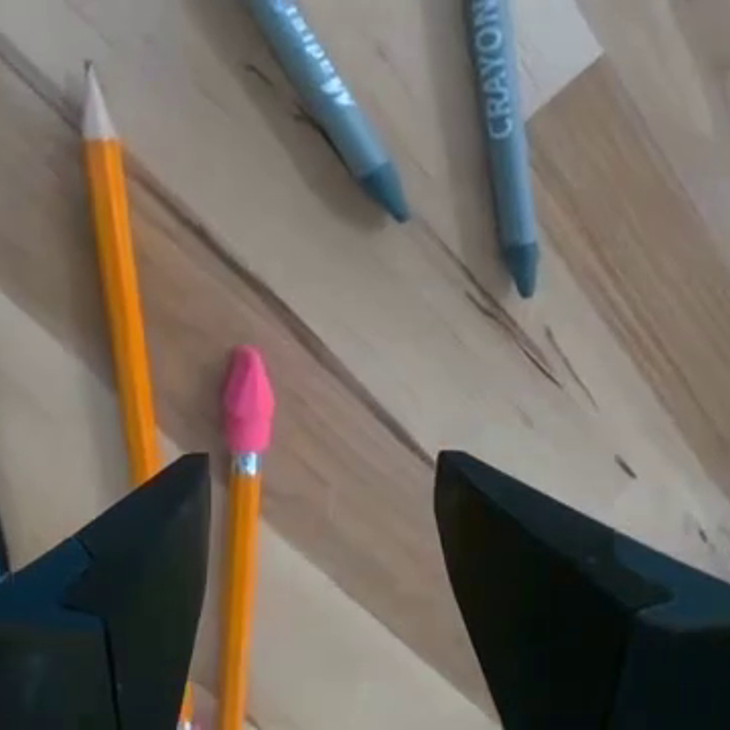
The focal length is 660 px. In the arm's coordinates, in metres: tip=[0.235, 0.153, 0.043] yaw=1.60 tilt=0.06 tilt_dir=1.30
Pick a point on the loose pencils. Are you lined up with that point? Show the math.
Loose pencils: at (122, 264)
Going straight down, the gripper lands at: (302, 360)
Offset right in the image ≈ -0.040 m
Offset up in the image ≈ 0.025 m
Image right, in the arm's axes = (cos(yaw), sin(yaw)) = (cos(1.60), sin(1.60)) = (-0.029, 1.000)
Image up, in the arm's axes = (-sin(yaw), cos(yaw)) = (-1.000, -0.029)
Move = offset right * image right + offset up * image up = -0.040 * (-0.029, 1.000) + 0.025 * (-1.000, -0.029) = (-0.024, -0.041) m
Goal = tip + move = (0.235, 0.153) + (-0.024, -0.041) = (0.211, 0.112) m
Distance to move = sqrt((-0.024)^2 + (-0.041)^2) = 0.048 m
Lined up (within 0.02 m)? 0.048 >= 0.02, so no
